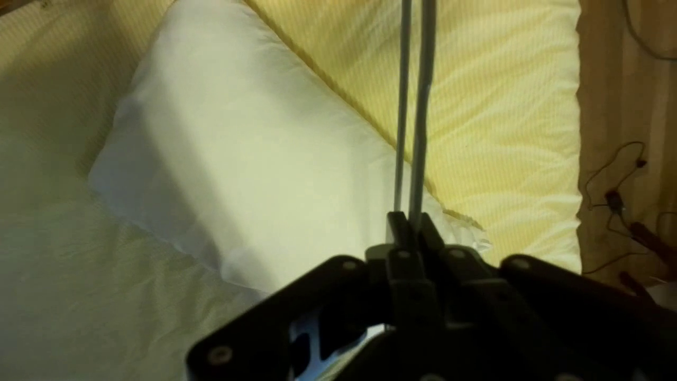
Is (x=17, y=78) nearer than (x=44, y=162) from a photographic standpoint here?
Yes

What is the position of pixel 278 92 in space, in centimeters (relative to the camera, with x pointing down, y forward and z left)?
(-12.7, 49.7, 8.0)

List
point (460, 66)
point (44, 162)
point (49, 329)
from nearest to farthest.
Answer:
point (460, 66)
point (44, 162)
point (49, 329)

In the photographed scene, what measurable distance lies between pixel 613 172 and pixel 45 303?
2086mm

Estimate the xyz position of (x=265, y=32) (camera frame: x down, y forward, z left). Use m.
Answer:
(-0.204, 0.495, 0.096)

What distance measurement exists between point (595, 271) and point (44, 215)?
7.825ft

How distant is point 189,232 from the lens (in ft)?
1.808

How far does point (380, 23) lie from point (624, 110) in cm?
146.7

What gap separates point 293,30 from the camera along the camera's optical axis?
562mm

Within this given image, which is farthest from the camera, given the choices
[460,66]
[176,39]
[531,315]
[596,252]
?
[596,252]

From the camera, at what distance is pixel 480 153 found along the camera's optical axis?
2.295 feet

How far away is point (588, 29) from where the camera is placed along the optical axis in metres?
1.344

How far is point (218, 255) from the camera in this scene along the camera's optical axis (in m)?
0.562

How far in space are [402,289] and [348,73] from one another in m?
0.554

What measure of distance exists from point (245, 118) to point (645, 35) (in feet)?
5.113

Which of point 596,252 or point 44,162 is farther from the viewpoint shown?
point 596,252

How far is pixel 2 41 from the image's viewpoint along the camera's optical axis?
54.9 centimetres

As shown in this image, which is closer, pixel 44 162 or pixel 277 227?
pixel 277 227

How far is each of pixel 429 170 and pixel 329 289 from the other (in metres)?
0.635

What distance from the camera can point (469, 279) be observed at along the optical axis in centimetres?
11.0

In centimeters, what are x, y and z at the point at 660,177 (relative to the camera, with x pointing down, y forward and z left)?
(-6.8, 176.5, -145.2)

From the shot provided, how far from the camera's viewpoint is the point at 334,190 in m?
0.556

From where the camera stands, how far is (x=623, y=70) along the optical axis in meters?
1.450
